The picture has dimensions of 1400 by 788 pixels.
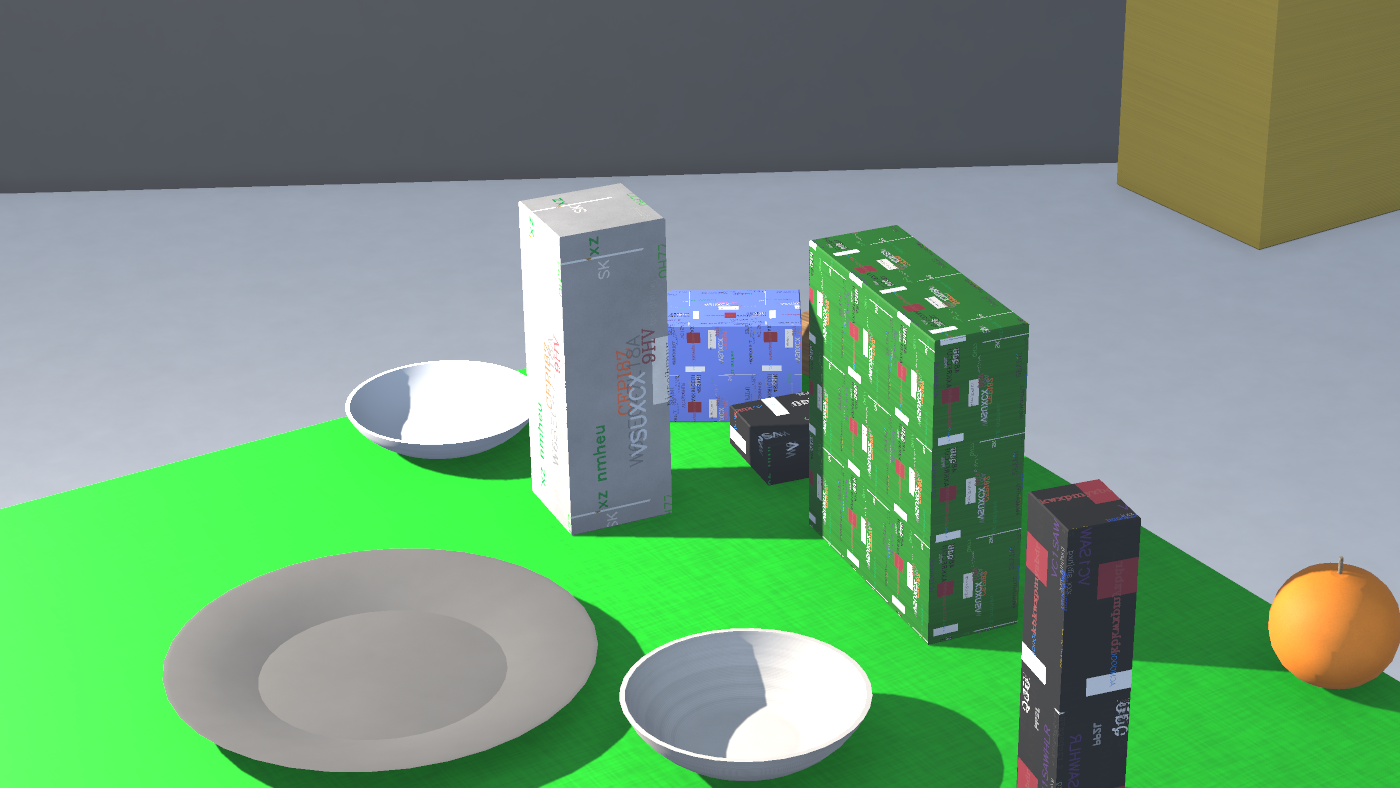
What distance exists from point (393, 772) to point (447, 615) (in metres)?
0.16

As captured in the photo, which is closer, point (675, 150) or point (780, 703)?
point (780, 703)

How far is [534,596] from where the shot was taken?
64.47 inches

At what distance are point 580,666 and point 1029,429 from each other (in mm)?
2373

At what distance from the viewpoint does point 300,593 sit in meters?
1.65

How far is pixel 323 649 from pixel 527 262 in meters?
0.28

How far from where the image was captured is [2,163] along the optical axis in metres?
4.75

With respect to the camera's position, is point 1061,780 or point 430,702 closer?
point 1061,780

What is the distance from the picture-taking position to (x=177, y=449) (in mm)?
3856

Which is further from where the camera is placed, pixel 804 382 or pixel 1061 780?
pixel 804 382

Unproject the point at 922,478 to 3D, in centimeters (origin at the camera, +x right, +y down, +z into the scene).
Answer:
(12.8, 4.9, 157.0)

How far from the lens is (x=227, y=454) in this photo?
1.85 metres

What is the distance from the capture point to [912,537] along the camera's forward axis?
159.8 cm

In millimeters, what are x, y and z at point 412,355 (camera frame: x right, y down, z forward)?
(-436, -58, 4132)

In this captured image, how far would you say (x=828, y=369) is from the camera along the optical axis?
166.8cm

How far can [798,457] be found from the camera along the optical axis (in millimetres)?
1793

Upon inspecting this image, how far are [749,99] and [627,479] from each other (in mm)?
3069
